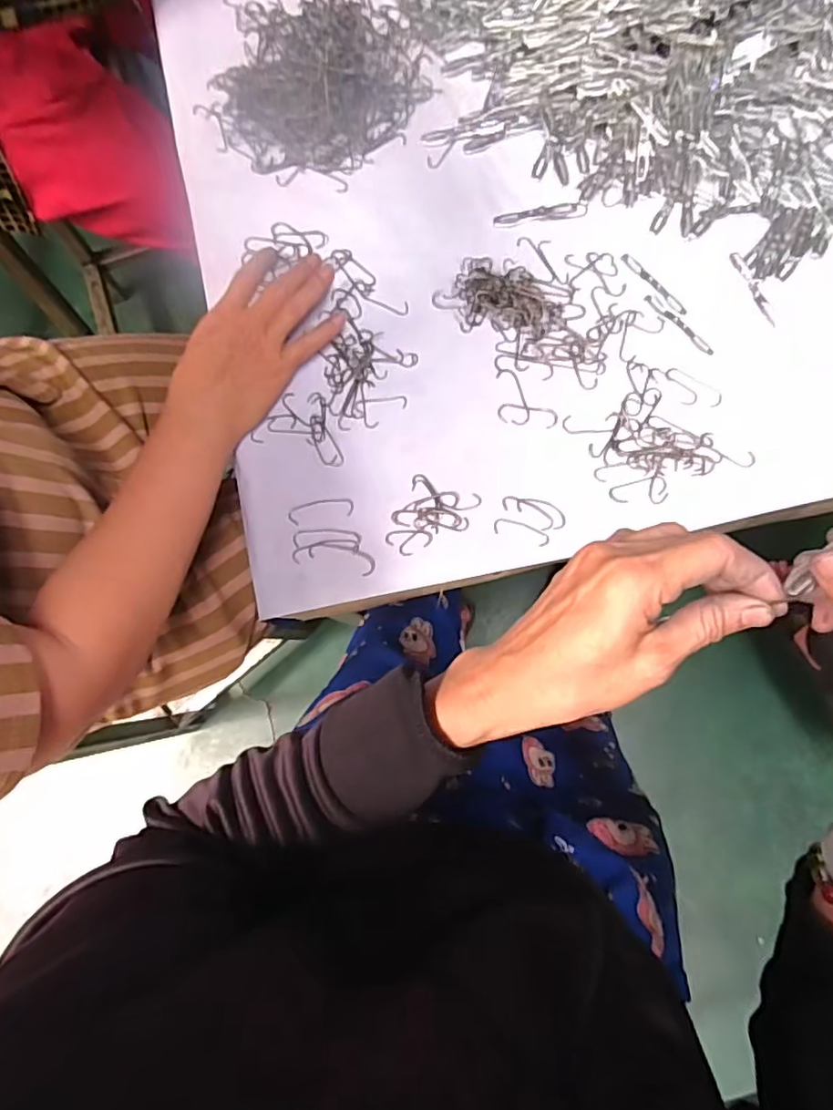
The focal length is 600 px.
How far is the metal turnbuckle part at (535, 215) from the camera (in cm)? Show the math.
Endpoints: (494, 219), (588, 209)
Real span ≈ 7.8 cm
Span in the image = √((588 − 494)² + (219 − 209)²) = 95 px
Depth = focal length × real span / span in the image = 600 × 7.8 / 95 = 49.3 cm
